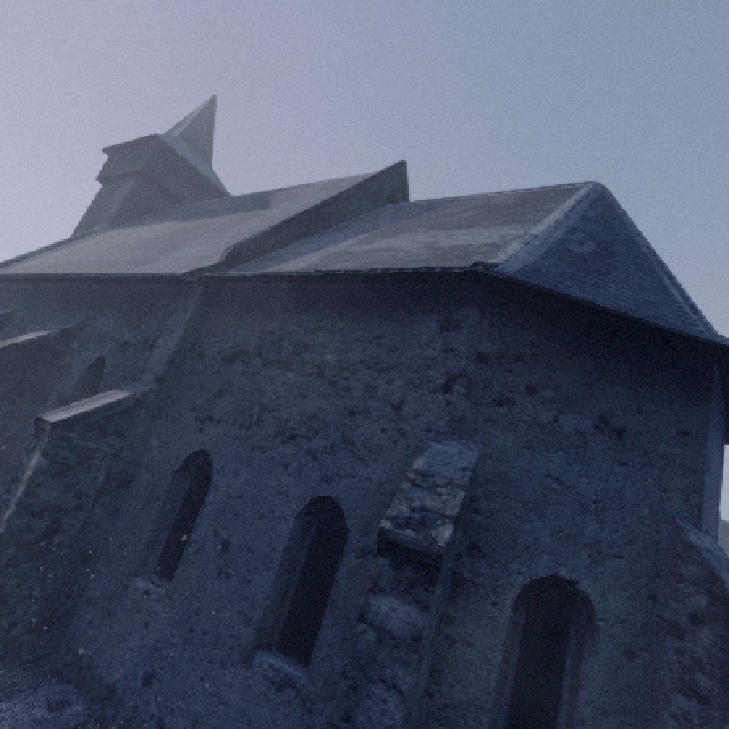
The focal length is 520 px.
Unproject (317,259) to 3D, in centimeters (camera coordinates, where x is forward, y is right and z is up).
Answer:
(979, -86, 203)

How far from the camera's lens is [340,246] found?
10.4m

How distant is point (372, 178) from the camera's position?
14.0 meters

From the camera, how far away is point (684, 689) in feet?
18.2

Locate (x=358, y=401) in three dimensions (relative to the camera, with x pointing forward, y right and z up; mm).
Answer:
(7395, -65, -492)

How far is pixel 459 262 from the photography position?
7.39 metres

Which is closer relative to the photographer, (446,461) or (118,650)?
(446,461)

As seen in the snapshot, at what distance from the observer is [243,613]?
720cm

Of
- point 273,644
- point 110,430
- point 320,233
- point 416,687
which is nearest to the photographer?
point 416,687

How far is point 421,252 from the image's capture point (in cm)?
843

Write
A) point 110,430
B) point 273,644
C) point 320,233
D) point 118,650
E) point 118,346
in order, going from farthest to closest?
point 320,233 → point 118,346 → point 110,430 → point 118,650 → point 273,644

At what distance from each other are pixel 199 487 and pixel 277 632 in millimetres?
2858

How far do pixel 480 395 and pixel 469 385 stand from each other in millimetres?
186

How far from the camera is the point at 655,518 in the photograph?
6.26 metres

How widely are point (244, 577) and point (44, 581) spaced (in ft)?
12.4

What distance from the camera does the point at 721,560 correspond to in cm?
596

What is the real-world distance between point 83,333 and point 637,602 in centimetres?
1209

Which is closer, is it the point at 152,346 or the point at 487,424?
the point at 487,424

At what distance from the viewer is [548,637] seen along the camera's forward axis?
19.9ft

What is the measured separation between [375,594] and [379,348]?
135 inches

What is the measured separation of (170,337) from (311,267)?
315 cm

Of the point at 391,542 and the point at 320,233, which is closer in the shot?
the point at 391,542

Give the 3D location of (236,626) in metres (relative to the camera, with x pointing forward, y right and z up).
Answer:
(7.18, -1.62, -3.35)
